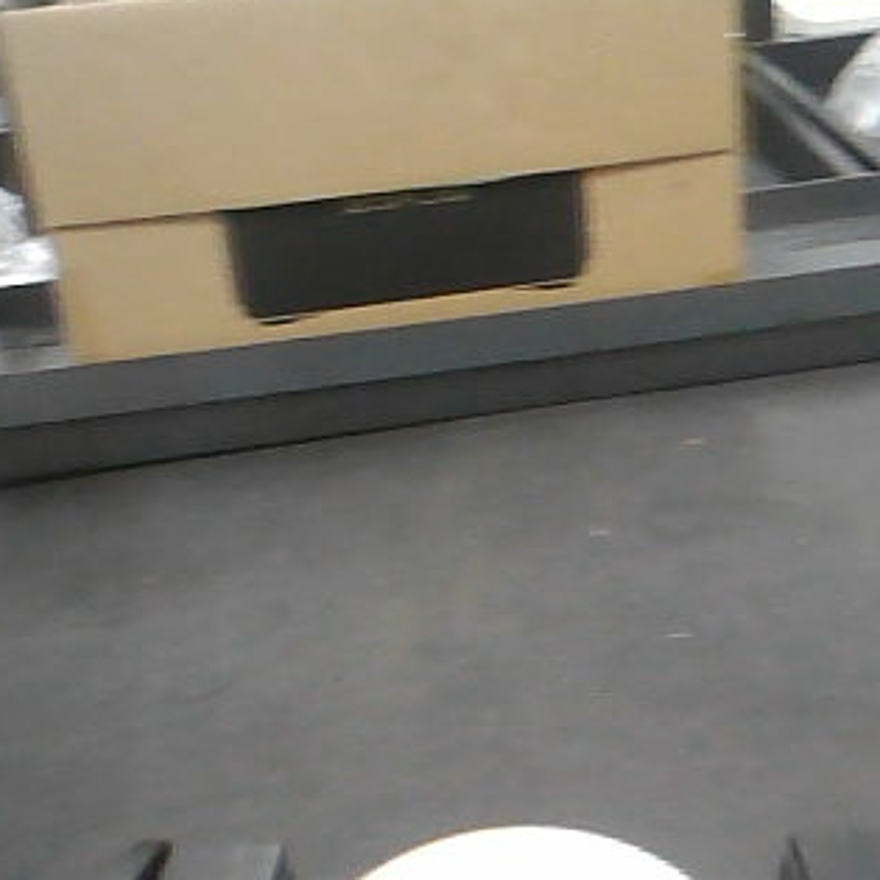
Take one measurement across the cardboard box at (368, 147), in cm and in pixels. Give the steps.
True size ≈ 46.1 cm
Edges: (28, 187), (739, 105)
Apparent size = sqrt((739 - 28)^2 + (187 - 105)^2) = 716 px
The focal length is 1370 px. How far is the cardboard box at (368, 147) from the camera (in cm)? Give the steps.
Depth = focal length * true size / apparent size = 1370 * 46.1 / 716 = 88.2 cm
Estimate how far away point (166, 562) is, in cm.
84.7
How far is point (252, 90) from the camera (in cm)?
85.7
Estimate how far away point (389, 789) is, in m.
0.66
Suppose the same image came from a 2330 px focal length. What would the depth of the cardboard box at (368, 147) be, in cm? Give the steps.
Depth = focal length * true size / apparent size = 2330 * 46.1 / 716 = 150.0 cm
